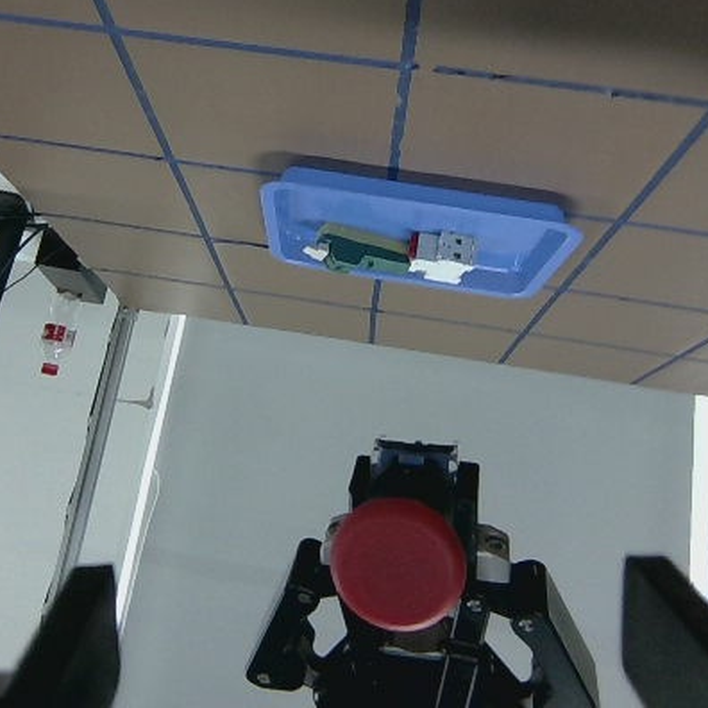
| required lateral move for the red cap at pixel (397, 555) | Right. |
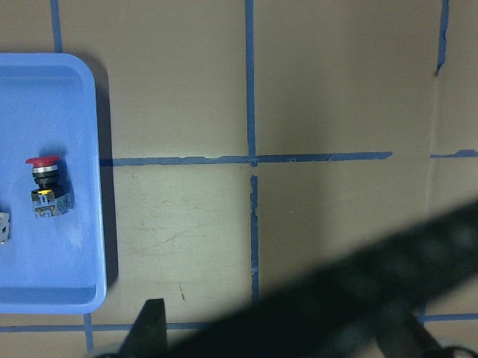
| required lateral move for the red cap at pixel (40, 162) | Left. |
